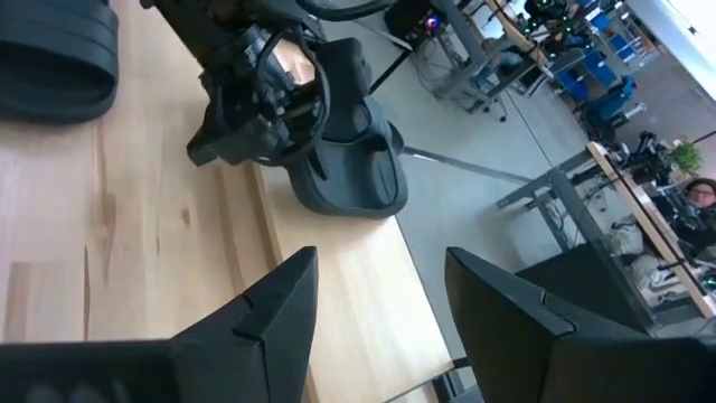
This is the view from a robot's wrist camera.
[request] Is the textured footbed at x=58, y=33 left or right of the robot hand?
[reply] left
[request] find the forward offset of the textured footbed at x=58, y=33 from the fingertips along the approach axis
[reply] 26 cm
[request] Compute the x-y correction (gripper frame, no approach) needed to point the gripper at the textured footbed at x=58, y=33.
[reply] 28 cm to the left; 8 cm up
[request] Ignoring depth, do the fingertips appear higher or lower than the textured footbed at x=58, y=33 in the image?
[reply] lower
